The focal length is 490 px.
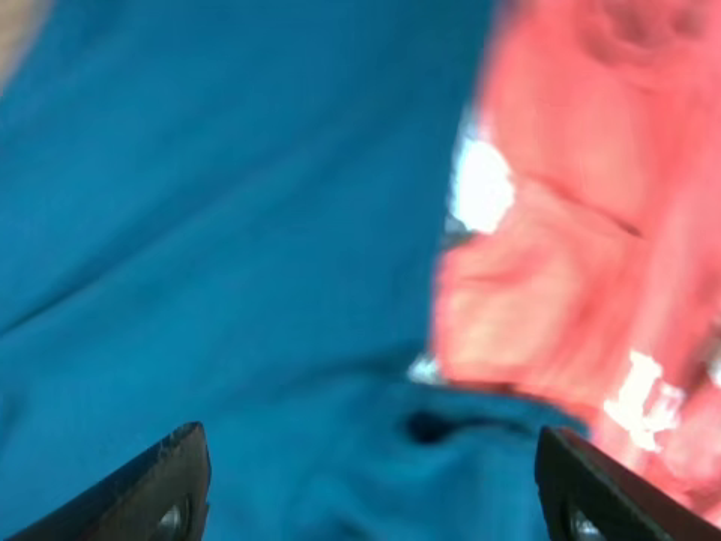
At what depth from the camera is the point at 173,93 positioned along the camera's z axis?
328mm

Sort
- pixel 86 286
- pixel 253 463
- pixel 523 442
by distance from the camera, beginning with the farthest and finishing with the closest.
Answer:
pixel 86 286 > pixel 253 463 > pixel 523 442

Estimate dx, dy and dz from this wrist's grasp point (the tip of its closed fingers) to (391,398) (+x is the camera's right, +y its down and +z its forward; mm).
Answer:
(14, 42, 196)

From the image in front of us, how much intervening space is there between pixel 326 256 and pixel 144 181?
128 mm

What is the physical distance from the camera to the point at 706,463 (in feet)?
0.855

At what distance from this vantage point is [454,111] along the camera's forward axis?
0.315 metres

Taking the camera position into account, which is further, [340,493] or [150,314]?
[150,314]

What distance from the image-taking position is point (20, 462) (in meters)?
0.298

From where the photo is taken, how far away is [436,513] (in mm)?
274

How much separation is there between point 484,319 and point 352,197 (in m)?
0.112

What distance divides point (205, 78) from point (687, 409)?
0.360 m

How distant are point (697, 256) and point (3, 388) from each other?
413mm

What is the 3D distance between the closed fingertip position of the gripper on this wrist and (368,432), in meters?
0.203

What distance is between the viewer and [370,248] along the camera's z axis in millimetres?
306

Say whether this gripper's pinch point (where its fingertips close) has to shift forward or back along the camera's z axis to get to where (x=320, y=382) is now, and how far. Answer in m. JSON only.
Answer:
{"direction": "forward", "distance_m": 0.200}

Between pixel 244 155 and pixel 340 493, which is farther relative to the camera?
pixel 244 155

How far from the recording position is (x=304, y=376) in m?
0.296

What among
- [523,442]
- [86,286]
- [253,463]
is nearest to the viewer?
[523,442]

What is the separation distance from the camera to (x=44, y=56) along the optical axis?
1.104 feet

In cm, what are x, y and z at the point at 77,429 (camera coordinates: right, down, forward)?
(-17.0, 9.5, 29.9)

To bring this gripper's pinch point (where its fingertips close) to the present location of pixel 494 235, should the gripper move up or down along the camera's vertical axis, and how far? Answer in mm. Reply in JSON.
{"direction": "up", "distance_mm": 57}

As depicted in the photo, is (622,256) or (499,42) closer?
(622,256)

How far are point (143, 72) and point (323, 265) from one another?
0.590ft

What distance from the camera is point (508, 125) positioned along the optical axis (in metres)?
0.308

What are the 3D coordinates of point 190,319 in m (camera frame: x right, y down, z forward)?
(-0.105, 0.030, 0.305)

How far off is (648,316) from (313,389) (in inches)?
7.87

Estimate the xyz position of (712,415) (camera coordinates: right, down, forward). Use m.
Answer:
(0.196, 0.081, 0.260)
